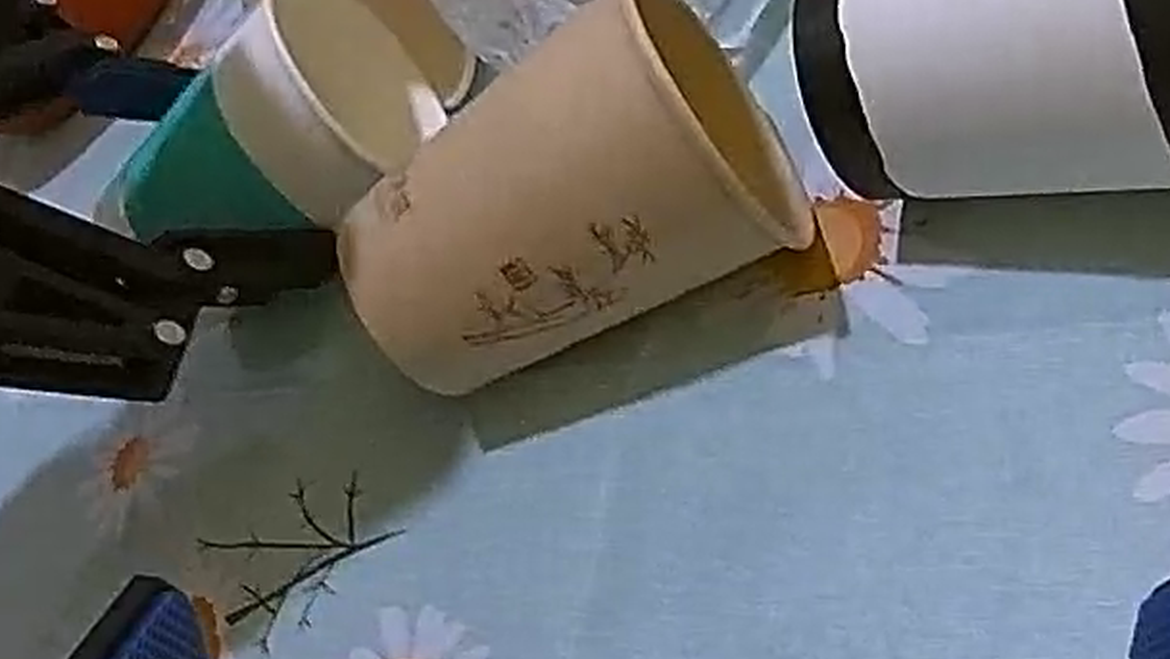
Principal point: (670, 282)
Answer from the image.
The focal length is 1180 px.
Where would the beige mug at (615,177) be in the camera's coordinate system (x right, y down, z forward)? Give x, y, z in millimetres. (-8, -17, 222)
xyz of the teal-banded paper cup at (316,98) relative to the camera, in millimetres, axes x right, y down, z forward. (-86, -43, 287)
